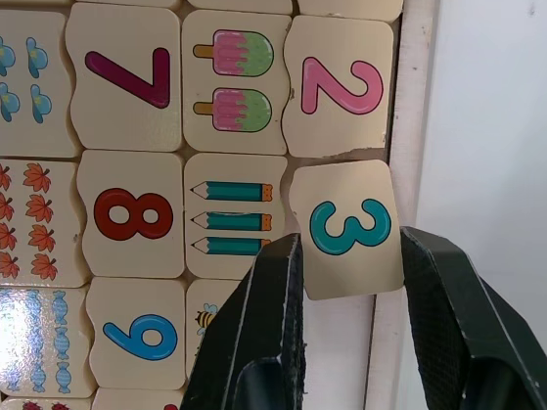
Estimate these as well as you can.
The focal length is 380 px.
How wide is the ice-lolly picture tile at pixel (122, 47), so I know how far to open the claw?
about 2.6 centimetres
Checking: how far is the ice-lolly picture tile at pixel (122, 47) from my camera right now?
about 9.4 centimetres
